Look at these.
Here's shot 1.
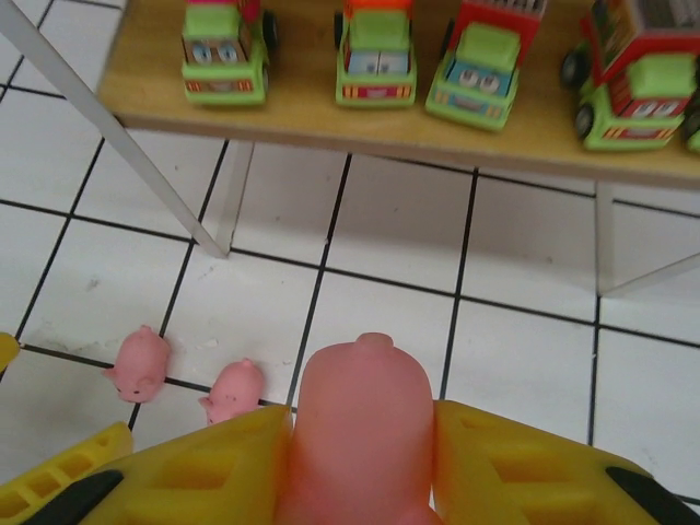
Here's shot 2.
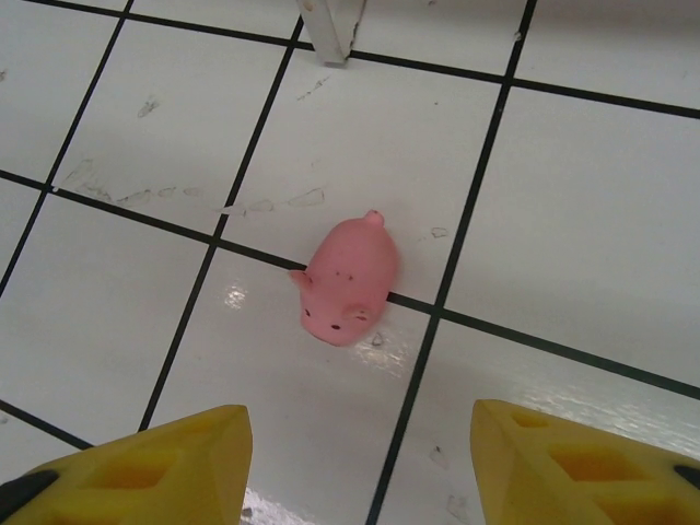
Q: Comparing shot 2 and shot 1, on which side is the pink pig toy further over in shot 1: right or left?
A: left
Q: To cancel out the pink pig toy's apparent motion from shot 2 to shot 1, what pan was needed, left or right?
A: left
